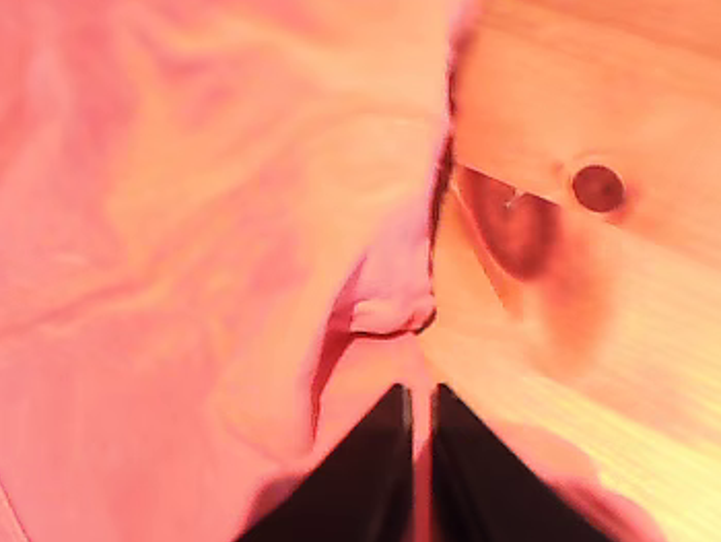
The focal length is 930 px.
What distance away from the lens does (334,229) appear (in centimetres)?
26.1

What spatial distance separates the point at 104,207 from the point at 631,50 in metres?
0.166

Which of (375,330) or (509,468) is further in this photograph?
(375,330)

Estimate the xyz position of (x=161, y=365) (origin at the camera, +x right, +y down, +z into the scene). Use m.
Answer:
(-0.053, 0.025, 0.257)

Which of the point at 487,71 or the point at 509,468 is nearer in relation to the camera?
the point at 509,468

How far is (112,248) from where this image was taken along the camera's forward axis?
10.80 inches

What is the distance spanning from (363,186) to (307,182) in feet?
0.055

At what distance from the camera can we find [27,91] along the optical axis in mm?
303

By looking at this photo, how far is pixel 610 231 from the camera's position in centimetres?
25.7

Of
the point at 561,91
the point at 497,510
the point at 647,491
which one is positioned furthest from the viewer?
the point at 561,91

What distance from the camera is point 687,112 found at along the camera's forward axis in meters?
0.267

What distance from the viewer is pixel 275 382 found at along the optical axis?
24.6 centimetres

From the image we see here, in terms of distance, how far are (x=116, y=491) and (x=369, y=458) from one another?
0.157 meters

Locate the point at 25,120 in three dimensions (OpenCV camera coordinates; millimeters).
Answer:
(-105, -47, 297)

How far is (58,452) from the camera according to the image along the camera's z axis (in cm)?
25.1

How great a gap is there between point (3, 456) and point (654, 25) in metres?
0.222

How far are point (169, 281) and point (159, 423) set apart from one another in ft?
0.132

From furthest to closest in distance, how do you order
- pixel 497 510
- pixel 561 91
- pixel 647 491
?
pixel 561 91 > pixel 647 491 > pixel 497 510

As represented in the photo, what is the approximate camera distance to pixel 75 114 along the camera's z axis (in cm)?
29.6

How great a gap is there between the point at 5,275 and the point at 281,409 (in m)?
0.092

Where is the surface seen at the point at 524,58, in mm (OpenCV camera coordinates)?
(51, -66, 287)

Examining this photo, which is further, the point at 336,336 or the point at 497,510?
the point at 336,336

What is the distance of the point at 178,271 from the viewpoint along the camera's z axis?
0.268 metres
